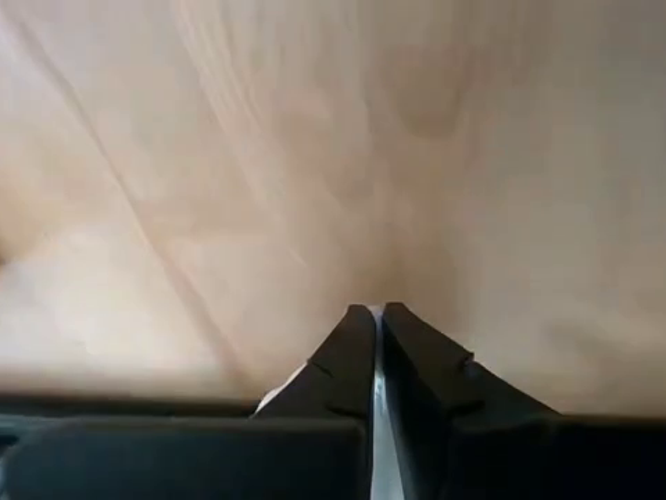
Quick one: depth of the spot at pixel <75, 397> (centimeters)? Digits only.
30.1
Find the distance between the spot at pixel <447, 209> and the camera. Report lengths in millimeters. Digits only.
143
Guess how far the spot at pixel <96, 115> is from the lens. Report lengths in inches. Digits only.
5.8
